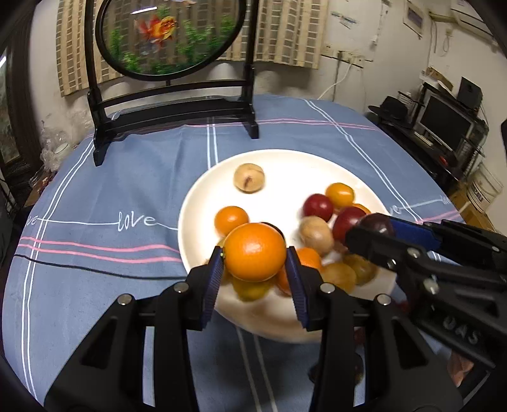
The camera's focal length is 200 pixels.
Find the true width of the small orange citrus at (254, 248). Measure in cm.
Roughly 3.7 cm.
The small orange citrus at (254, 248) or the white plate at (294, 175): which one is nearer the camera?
That's the small orange citrus.
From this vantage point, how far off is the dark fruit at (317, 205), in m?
Looks like 0.207 m.
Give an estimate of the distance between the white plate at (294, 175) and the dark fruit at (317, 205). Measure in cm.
Roughly 8.7 cm in a straight line.
